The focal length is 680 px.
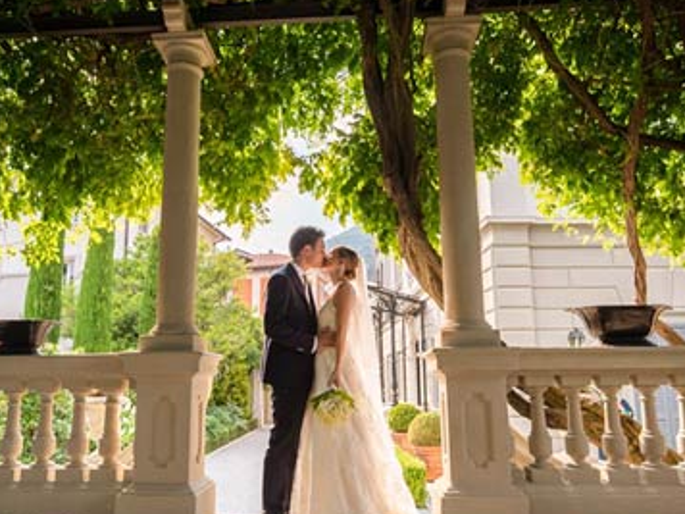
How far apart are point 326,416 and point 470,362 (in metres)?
0.93

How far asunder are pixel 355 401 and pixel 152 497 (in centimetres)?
133

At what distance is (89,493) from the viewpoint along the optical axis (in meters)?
4.30

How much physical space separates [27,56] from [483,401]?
4.65m

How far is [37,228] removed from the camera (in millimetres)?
7370

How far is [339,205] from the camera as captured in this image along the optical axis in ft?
21.9

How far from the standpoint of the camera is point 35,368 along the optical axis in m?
4.46

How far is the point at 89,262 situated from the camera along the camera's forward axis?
18.4 m

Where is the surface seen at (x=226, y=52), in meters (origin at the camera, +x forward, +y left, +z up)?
(6.03, 1.06, 1.85)

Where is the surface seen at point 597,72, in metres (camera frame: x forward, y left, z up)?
(5.44, -2.08, 1.51)

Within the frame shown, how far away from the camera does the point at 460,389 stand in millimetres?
4134

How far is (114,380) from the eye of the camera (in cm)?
439

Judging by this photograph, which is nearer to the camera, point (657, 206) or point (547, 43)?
point (547, 43)

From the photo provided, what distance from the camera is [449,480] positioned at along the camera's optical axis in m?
4.10

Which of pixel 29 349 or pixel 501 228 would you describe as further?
pixel 501 228

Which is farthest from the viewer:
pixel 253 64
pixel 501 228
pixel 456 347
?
pixel 501 228

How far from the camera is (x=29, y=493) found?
14.3ft

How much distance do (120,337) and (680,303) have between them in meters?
14.9

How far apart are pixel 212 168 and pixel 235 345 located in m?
13.8

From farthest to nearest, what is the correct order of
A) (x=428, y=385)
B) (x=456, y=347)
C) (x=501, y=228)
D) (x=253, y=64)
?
(x=428, y=385), (x=501, y=228), (x=253, y=64), (x=456, y=347)

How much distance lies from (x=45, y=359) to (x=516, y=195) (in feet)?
29.4

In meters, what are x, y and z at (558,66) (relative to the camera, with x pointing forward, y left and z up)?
(5.26, -1.71, 1.51)

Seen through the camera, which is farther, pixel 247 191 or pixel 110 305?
pixel 110 305
